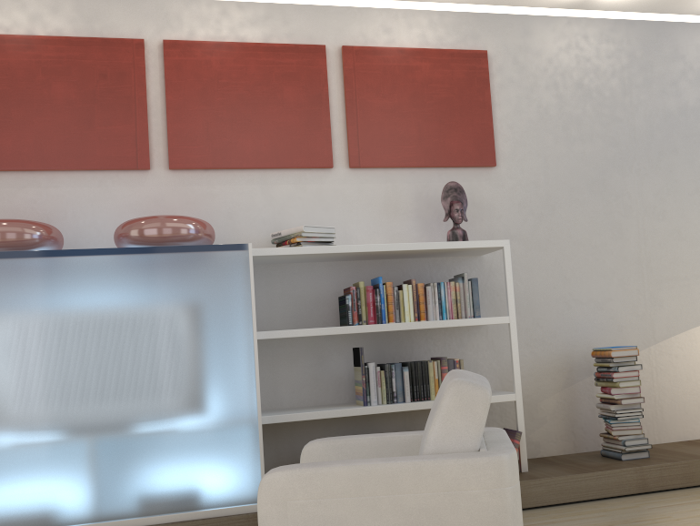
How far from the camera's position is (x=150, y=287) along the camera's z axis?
13.7 feet

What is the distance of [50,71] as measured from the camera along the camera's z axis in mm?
4805

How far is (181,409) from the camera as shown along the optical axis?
13.5 ft

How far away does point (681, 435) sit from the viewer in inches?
216

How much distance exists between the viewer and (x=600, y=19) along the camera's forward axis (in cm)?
571

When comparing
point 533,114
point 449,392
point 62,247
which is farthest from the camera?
point 533,114

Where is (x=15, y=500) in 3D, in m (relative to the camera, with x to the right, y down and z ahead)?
(-1.60, 1.14, 3.92)

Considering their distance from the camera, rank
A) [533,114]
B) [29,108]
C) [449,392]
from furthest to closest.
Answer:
[533,114] > [29,108] > [449,392]

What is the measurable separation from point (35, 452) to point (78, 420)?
240mm

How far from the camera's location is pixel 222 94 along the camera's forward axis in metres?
5.02

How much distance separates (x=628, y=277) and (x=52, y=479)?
3849mm

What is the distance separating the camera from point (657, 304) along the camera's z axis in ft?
18.2

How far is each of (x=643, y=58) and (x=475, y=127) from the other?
145cm

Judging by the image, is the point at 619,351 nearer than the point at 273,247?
No

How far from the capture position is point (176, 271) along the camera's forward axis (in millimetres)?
4203

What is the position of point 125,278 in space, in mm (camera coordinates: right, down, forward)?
(-1134, 77, 4144)

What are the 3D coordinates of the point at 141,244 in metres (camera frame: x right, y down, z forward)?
(-1.10, -0.10, 4.31)

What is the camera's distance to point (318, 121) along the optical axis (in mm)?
5130

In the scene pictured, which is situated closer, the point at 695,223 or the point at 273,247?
the point at 273,247

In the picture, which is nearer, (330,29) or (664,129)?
(330,29)

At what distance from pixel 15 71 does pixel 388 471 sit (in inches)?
134

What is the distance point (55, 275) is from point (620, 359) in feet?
10.9

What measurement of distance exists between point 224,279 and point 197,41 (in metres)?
1.66
